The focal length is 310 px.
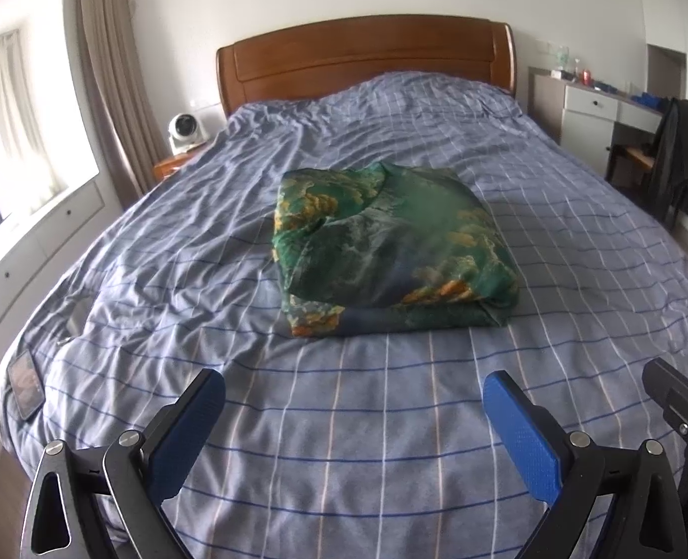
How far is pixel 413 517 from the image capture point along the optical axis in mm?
178

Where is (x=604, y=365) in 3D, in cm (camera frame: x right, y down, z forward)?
(26.7, 8.8, 22.5)

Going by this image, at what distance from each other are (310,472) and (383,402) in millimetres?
91

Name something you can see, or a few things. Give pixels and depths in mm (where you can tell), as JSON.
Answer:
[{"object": "wooden headboard", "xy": [369, 57], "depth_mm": 1425}, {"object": "bed", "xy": [355, 453], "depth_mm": 229}, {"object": "phone", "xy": [26, 388]}]

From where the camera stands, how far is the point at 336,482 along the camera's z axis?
213 mm

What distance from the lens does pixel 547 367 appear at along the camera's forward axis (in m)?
0.25

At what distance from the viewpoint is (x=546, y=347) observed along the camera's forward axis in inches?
10.47

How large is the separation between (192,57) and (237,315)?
216.6cm

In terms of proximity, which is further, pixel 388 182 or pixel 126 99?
pixel 126 99

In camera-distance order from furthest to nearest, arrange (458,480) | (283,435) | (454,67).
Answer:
(454,67) > (283,435) > (458,480)

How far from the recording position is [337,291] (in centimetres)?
30.0

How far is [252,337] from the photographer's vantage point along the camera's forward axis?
360 mm

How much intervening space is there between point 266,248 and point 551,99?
182.2cm

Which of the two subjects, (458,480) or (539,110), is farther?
(539,110)

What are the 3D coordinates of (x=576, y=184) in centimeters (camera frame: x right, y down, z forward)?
(59.1, -24.6, 60.2)

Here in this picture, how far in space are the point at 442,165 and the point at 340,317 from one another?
59.0cm

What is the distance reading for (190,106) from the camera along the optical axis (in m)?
1.80

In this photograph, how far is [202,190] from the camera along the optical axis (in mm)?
809
